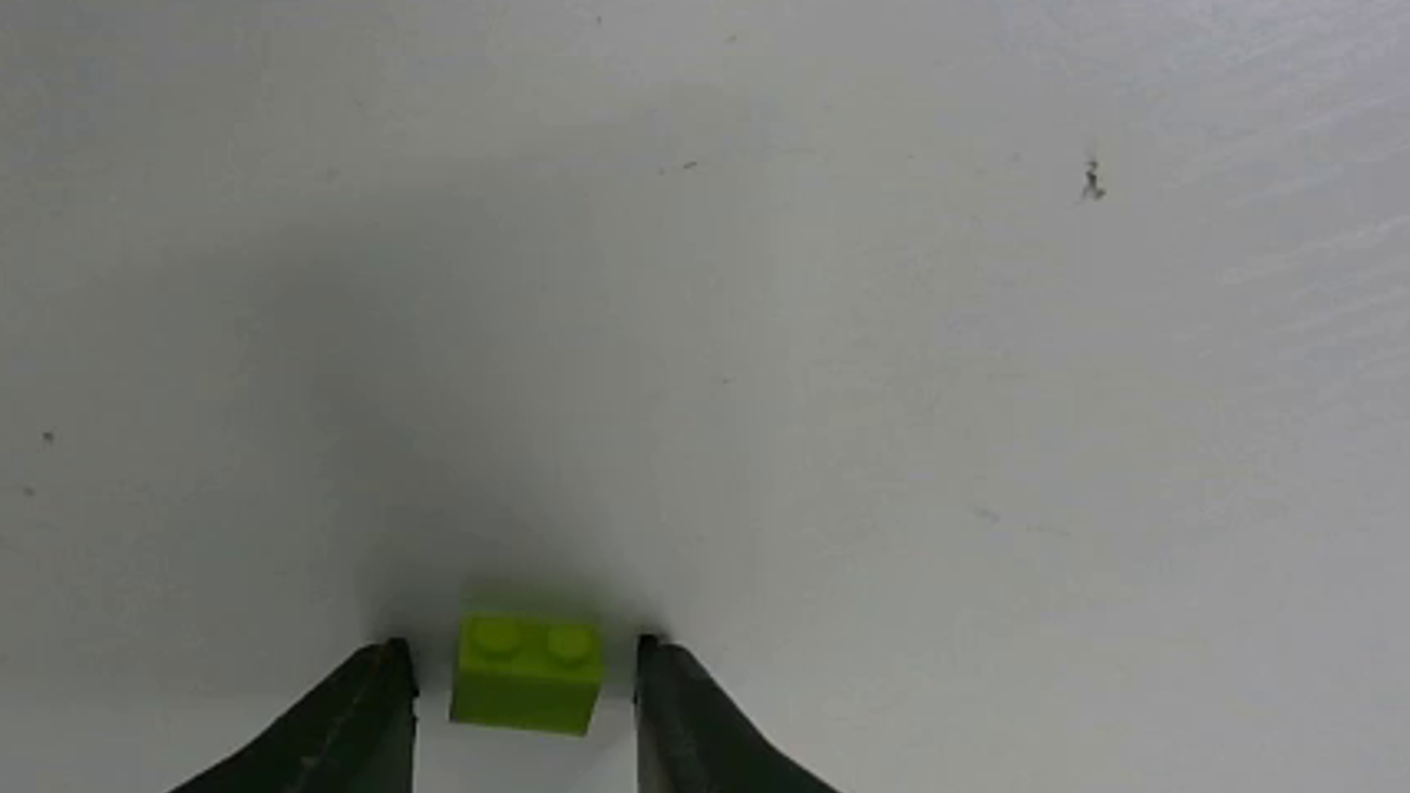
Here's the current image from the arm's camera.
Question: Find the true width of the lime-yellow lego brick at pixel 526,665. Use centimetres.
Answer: 1.6 cm

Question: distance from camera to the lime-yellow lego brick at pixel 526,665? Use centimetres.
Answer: 14.1 cm

